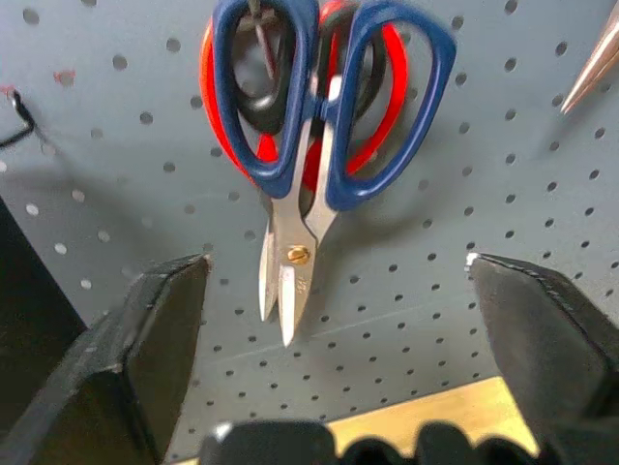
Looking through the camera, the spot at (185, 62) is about 160 mm away.
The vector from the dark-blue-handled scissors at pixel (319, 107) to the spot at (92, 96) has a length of 100 mm.
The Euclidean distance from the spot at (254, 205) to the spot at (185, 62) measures 73 mm.
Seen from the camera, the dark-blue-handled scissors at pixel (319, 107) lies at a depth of 144 mm.
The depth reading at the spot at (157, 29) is 153 mm.
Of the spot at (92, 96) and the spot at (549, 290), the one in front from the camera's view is the spot at (549, 290).
